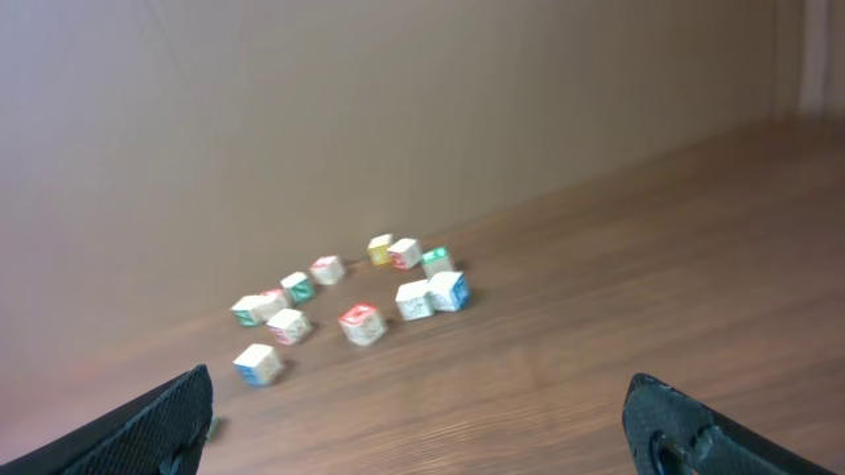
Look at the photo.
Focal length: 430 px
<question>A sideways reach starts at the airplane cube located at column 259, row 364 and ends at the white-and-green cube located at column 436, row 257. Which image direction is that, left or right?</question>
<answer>right</answer>
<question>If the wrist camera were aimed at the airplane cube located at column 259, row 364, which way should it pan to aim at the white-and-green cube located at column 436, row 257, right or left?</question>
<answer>right</answer>
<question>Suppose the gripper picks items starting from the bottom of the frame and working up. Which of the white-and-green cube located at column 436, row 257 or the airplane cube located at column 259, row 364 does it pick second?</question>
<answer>the white-and-green cube</answer>
